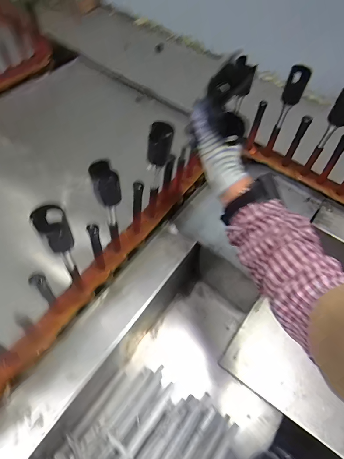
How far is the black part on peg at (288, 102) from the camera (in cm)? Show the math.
Endpoints: (303, 65), (268, 154)
Physical size ≈ 22.0 cm
Size in pixels = sqrt((303 - 268)^2 + (154 - 65)^2) = 96 px
Focal length ≈ 300 px
Distance from the camera = focal length * physical size / size in pixels = 300 * 22.0 / 96 = 68.8 cm
